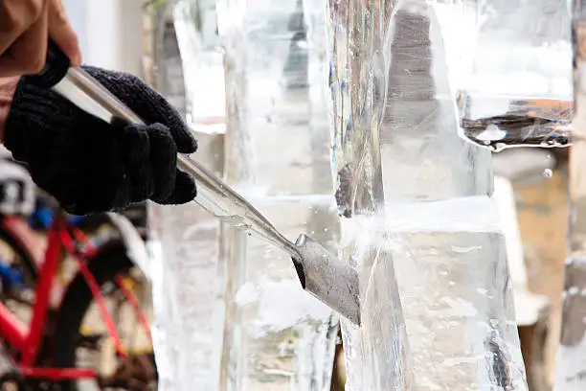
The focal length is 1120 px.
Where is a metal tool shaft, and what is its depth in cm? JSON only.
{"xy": [204, 177], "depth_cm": 75.4}
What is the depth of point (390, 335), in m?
0.822
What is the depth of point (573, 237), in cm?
81.7
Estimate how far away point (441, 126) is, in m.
0.836
